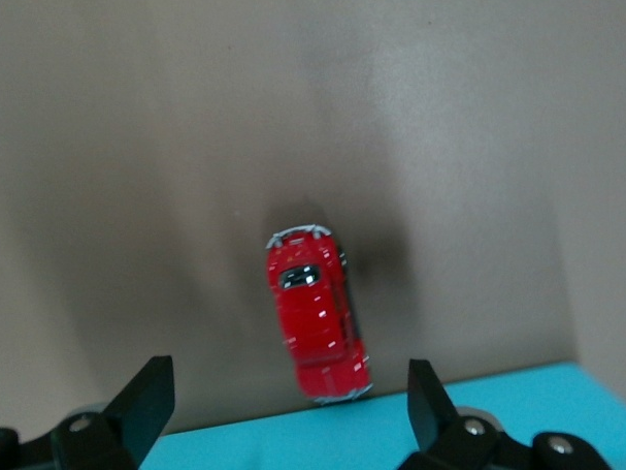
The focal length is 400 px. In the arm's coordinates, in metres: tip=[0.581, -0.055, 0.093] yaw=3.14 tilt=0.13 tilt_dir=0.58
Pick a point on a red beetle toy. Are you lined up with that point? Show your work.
Red beetle toy: pixel (317, 315)
Going straight down, the gripper lands at: (312, 311)
Gap right in the image ≈ 0.002 m
Gap up in the image ≈ -0.003 m
Image right, in the arm's axes = (cos(yaw), sin(yaw)) = (cos(3.14), sin(3.14)) = (-1.000, 0.002)
Image up, in the arm's axes = (-sin(yaw), cos(yaw)) = (-0.002, -1.000)
Move = gap right × image right + gap up × image up = 0.002 × (-1.000, 0.002) + (-0.003) × (-0.002, -1.000) = (-0.002, 0.003) m
Goal = tip + move = (0.581, -0.055) + (-0.002, 0.003) = (0.579, -0.052) m
Length of the move = √((-0.002)² + 0.003²) = 0.004 m
Lined up (within 0.02 m)? 0.004 < 0.02, so yes
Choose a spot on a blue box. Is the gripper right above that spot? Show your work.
Blue box: pixel (401, 435)
Going straight down, the gripper lands at: (312, 311)
Gap right in the image ≈ 0.050 m
Gap up in the image ≈ -0.072 m
Image right, in the arm's axes = (cos(yaw), sin(yaw)) = (cos(3.14), sin(3.14)) = (-1.000, 0.002)
Image up, in the arm's axes = (-sin(yaw), cos(yaw)) = (-0.002, -1.000)
Move = gap right × image right + gap up × image up = 0.050 × (-1.000, 0.002) + (-0.072) × (-0.002, -1.000) = (-0.050, 0.072) m
Goal = tip + move = (0.581, -0.055) + (-0.050, 0.072) = (0.531, 0.017) m
Length of the move = √((-0.050)² + 0.072²) = 0.088 m
Lined up (within 0.02 m)? 0.088 ≥ 0.02, so no
